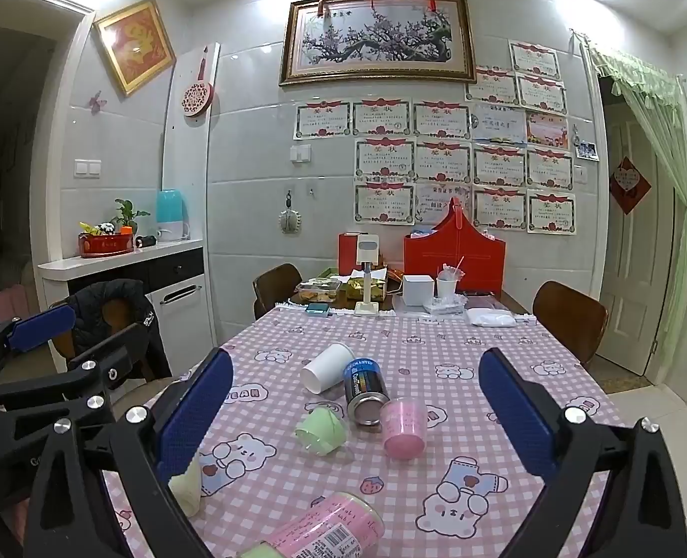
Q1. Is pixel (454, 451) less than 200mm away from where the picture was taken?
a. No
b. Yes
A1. a.

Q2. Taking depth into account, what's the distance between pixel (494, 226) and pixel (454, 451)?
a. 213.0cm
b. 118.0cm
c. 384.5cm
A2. b.

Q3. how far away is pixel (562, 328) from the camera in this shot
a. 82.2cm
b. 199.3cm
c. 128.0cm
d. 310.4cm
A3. a.

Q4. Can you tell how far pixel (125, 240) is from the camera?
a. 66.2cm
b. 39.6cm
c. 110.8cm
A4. c.

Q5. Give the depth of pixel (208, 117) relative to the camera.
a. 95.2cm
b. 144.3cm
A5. b.

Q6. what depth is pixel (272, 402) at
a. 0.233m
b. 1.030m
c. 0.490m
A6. c.

